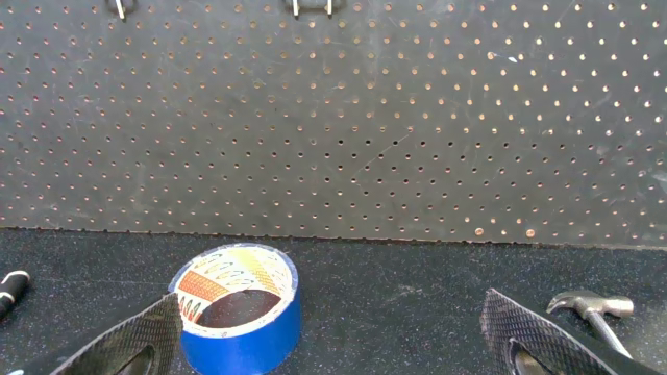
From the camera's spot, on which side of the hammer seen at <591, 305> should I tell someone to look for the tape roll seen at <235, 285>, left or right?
left
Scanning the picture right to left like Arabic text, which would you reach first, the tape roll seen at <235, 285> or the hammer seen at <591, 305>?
the hammer
